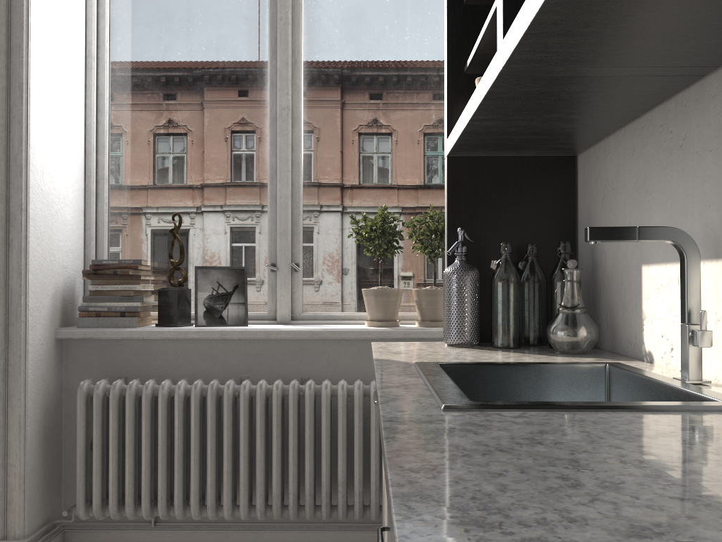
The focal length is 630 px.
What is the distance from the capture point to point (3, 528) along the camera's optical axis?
2310 mm

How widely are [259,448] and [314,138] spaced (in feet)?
4.49

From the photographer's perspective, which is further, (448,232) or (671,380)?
(448,232)

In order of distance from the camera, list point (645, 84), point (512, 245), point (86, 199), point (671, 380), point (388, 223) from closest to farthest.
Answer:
point (671, 380) < point (645, 84) < point (512, 245) < point (388, 223) < point (86, 199)

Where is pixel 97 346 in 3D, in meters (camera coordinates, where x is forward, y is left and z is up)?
(2.61, 1.10, -0.31)

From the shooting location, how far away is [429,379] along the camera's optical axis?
1144 mm

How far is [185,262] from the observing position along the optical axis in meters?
2.85

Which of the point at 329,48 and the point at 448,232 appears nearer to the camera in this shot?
the point at 448,232

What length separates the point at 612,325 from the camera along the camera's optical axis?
168cm

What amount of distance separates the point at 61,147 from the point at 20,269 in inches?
22.8

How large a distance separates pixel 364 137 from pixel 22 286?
5.02 feet

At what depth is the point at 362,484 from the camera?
2.41 m

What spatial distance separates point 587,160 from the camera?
74.0 inches

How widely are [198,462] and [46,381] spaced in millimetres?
684

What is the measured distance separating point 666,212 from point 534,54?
1.74 feet

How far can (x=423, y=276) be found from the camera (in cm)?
284

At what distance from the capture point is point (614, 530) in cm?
46

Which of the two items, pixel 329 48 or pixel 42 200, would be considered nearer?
pixel 42 200

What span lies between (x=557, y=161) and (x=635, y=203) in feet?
1.49

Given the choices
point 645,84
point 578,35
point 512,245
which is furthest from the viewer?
point 512,245

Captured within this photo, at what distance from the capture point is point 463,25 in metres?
1.97

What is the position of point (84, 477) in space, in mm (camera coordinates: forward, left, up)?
(2427, 1071, -798)

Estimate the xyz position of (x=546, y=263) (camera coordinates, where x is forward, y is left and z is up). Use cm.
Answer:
(195, -58, 2)
